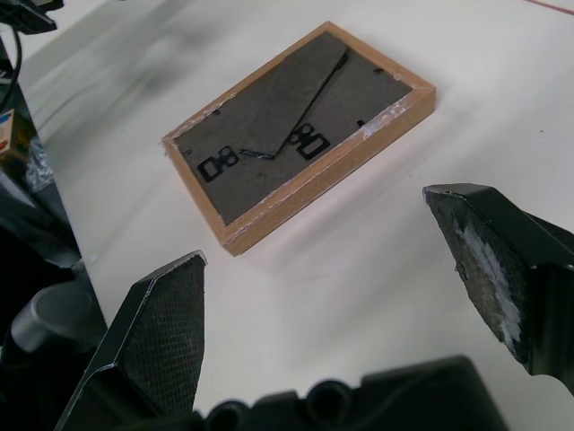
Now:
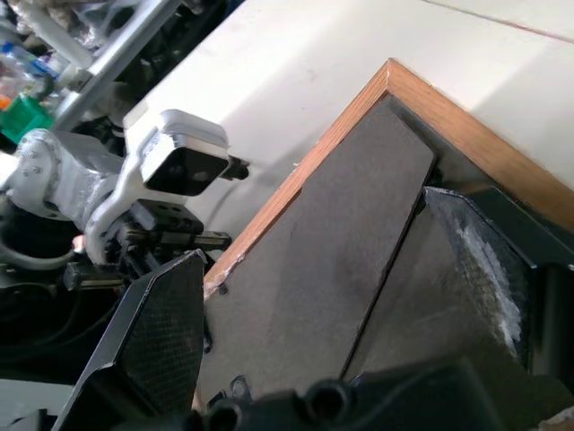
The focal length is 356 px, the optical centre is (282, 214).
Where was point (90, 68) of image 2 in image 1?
out of view
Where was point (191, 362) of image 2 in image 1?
on the gripper
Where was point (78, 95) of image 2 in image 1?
out of view
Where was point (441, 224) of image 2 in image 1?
on the gripper
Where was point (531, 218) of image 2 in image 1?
on the gripper
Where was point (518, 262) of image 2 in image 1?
on the gripper
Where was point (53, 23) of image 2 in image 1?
out of view
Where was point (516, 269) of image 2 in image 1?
on the gripper
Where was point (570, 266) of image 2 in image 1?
on the gripper
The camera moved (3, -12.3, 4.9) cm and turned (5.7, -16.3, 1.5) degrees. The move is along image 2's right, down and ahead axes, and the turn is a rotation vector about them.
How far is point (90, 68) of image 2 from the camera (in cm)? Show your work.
In image 1: out of view, so can't triangulate
Estimated depth ≈ 91.2 cm
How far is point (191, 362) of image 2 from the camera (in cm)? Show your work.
In image 1: it moves with the camera, so can't triangulate
Estimated depth ≈ 8.6 cm
